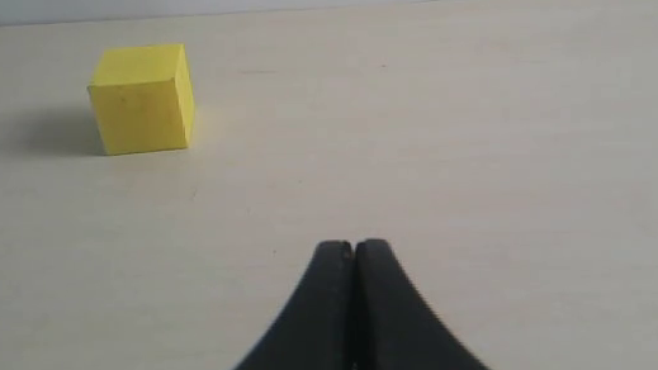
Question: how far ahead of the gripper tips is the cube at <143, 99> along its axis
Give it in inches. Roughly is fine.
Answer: 12

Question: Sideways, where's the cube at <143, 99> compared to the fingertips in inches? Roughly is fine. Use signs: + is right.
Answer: -5

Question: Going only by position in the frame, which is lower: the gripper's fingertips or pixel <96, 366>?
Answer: pixel <96, 366>

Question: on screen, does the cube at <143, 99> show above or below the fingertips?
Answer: above

